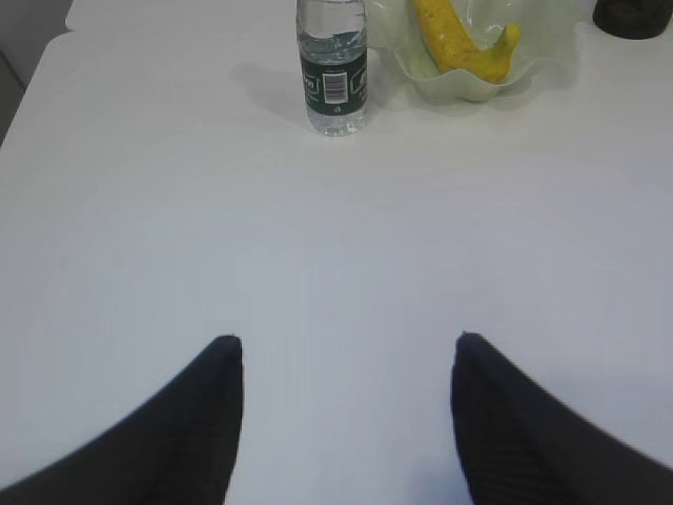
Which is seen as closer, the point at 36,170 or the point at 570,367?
the point at 570,367

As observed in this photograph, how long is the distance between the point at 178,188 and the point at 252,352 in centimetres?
18.0

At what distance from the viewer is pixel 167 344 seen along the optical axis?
362 millimetres

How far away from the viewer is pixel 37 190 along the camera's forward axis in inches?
18.37

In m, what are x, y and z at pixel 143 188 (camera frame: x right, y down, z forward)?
(-0.171, -0.041, 0.460)

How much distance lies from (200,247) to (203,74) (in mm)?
239

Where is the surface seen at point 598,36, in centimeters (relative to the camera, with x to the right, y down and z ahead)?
(28.1, -21.4, 56.1)

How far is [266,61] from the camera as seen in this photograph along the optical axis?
0.571 metres

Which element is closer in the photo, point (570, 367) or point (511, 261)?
point (570, 367)

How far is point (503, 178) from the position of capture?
0.441m

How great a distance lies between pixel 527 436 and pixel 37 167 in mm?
520

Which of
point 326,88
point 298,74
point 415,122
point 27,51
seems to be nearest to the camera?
point 326,88

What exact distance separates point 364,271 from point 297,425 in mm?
122

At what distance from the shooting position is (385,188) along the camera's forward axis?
44.3 centimetres

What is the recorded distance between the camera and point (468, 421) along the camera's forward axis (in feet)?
0.350

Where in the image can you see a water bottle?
(333, 75)

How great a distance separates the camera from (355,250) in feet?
1.320

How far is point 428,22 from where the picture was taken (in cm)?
53.7

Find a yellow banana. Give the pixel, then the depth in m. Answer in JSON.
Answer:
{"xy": [453, 40], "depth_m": 0.517}
